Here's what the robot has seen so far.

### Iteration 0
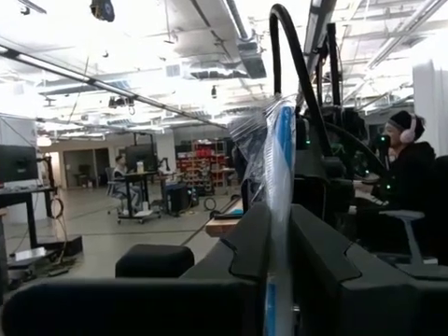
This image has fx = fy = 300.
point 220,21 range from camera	3.96 m
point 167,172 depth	5.86 m
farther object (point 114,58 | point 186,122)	Point 186,122
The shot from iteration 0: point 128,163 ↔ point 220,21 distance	3.04 m

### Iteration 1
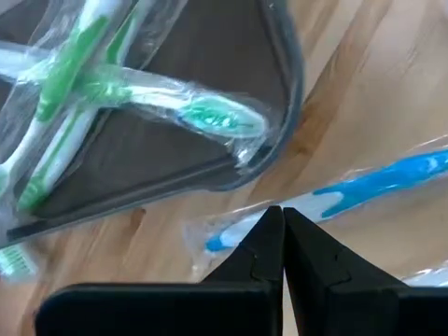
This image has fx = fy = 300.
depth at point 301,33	0.13 m
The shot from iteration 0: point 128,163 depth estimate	5.69 m
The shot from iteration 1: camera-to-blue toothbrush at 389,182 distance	0.12 m
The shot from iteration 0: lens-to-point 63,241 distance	4.04 m
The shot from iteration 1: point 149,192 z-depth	0.17 m
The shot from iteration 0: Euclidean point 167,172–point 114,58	2.18 m
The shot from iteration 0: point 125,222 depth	5.48 m
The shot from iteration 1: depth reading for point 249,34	0.14 m
